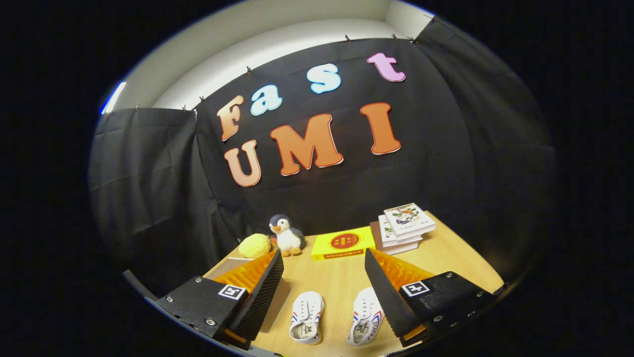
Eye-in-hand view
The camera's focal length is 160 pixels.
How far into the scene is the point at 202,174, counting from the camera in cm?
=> 106.0
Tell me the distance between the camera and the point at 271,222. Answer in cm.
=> 68.4
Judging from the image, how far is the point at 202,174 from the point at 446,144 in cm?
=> 171.5
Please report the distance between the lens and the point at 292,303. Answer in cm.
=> 35.9
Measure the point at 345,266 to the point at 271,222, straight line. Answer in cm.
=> 38.3
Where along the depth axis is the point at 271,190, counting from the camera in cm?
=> 96.1
